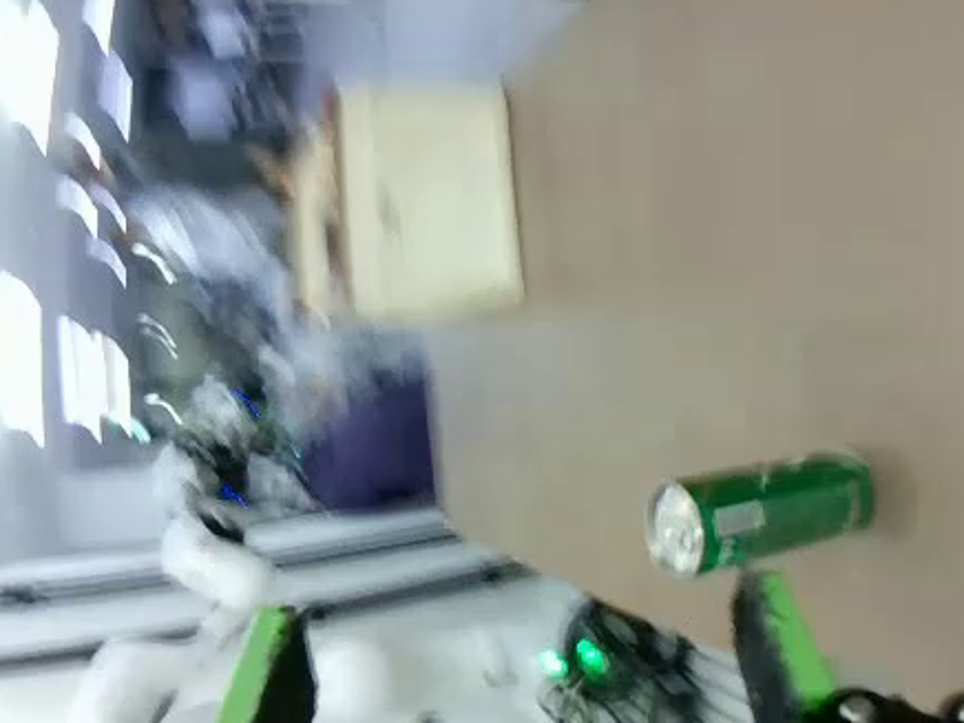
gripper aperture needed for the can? about 4.7 cm
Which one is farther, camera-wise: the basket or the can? the basket
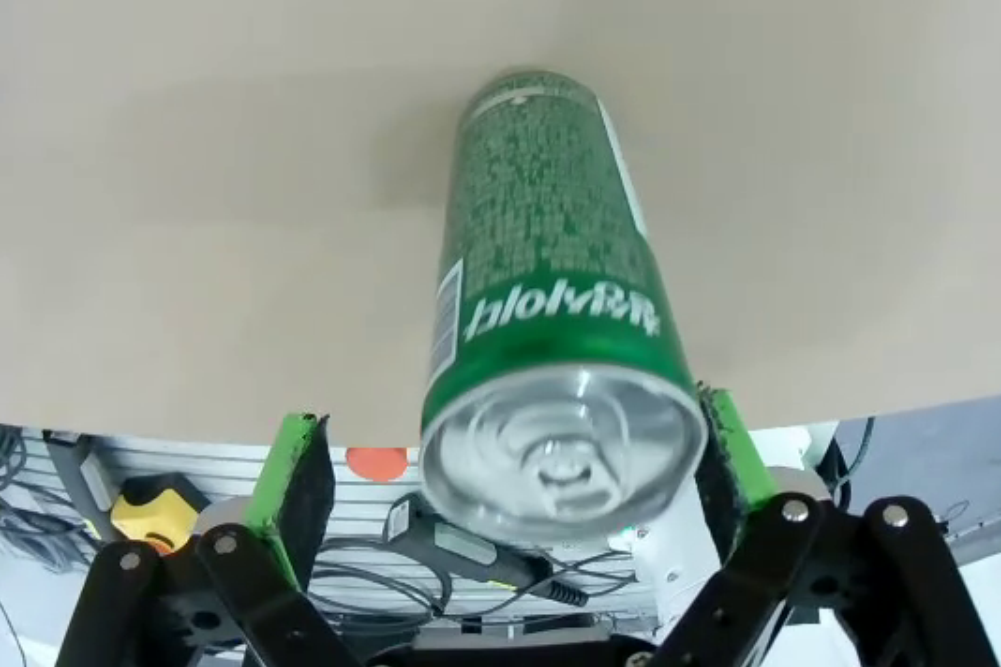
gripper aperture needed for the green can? about 4.7 cm
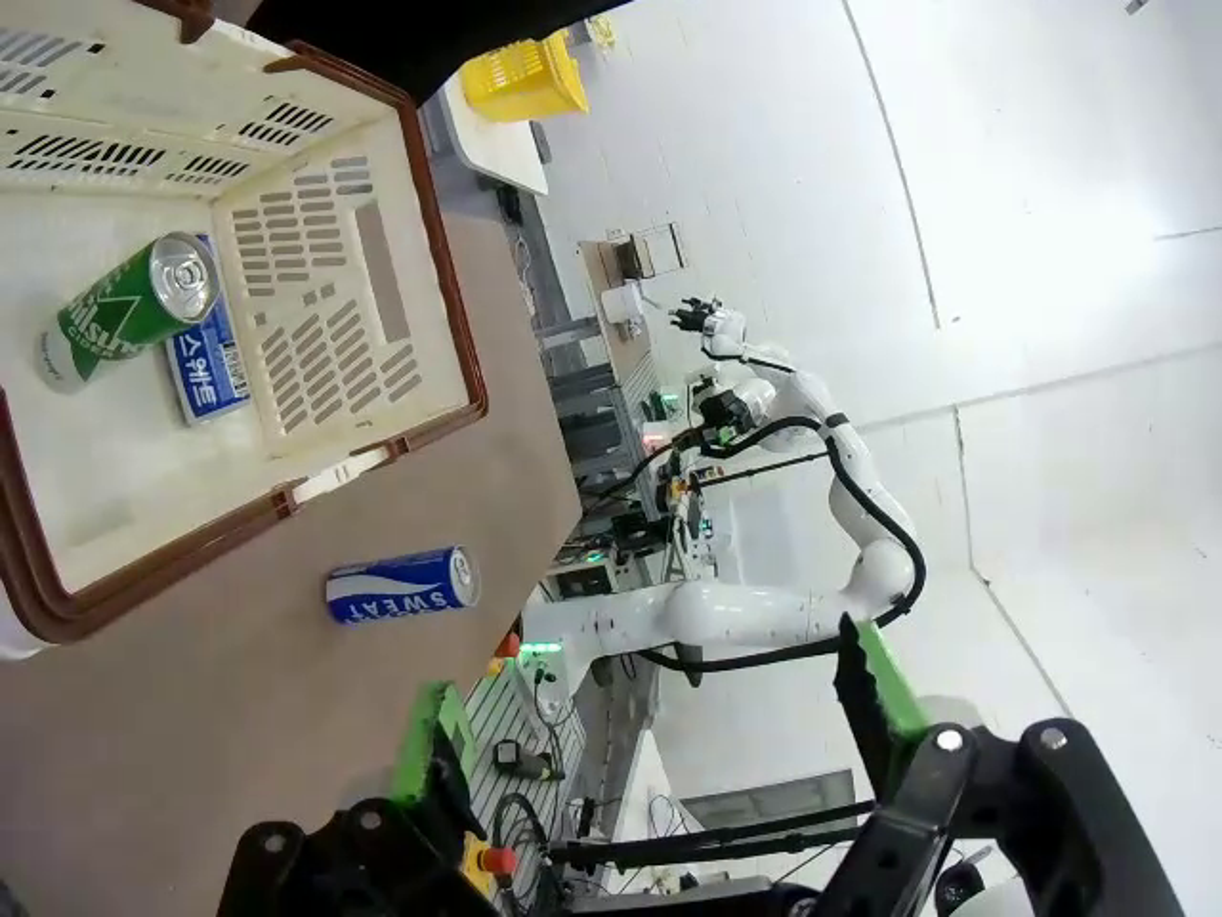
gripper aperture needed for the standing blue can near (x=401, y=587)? about 4.7 cm
